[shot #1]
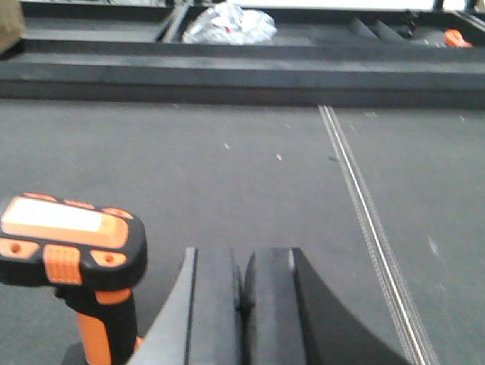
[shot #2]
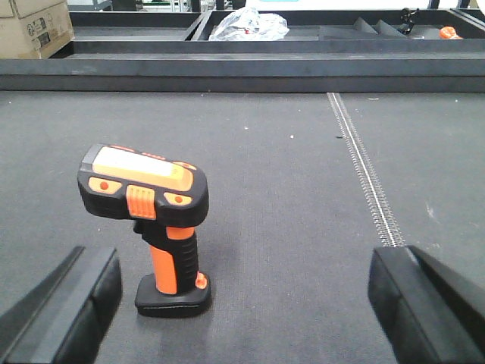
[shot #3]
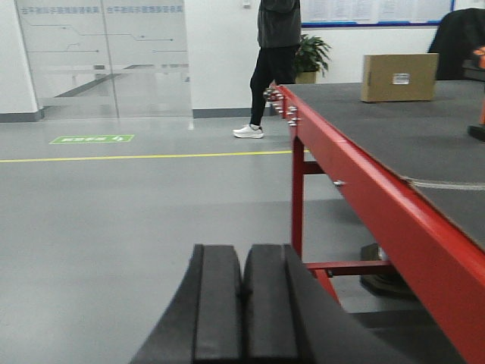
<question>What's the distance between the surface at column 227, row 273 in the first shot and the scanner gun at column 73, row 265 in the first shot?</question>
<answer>22.7 cm</answer>
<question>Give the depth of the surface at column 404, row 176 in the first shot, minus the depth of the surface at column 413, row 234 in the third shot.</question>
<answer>23.6 cm</answer>
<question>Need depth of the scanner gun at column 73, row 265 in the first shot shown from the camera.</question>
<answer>30.3 cm</answer>
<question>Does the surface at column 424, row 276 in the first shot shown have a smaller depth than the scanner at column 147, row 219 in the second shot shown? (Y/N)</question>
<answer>N</answer>
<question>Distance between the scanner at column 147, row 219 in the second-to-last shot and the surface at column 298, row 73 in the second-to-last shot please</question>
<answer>62.6 cm</answer>
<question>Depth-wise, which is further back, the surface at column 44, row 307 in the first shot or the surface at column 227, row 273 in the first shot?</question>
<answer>the surface at column 44, row 307 in the first shot</answer>
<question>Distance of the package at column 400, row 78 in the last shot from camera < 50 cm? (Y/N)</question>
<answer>N</answer>
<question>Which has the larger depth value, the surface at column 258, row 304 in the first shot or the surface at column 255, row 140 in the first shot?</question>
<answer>the surface at column 255, row 140 in the first shot</answer>
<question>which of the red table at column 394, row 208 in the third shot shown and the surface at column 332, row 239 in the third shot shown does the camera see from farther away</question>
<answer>the surface at column 332, row 239 in the third shot shown</answer>
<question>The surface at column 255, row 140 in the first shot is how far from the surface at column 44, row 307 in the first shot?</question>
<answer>43.3 cm</answer>
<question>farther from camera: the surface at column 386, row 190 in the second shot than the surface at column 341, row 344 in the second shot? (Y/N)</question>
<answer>Y</answer>
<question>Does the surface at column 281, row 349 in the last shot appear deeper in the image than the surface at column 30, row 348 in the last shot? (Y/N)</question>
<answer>N</answer>
